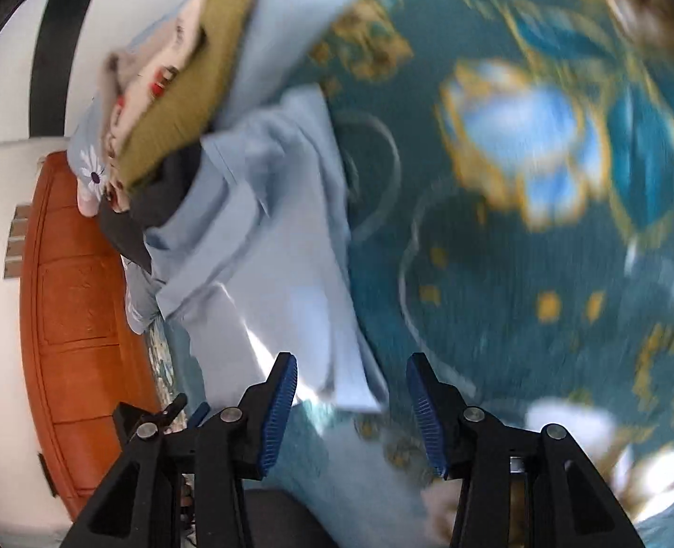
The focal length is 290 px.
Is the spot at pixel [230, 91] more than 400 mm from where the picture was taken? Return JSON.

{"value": false}

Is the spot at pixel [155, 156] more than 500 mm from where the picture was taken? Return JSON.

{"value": false}

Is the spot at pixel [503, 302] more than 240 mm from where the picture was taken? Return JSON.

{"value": false}

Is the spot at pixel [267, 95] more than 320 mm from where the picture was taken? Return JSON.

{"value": false}

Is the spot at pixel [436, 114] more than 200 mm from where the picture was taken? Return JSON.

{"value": false}

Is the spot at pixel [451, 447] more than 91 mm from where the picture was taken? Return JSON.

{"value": false}

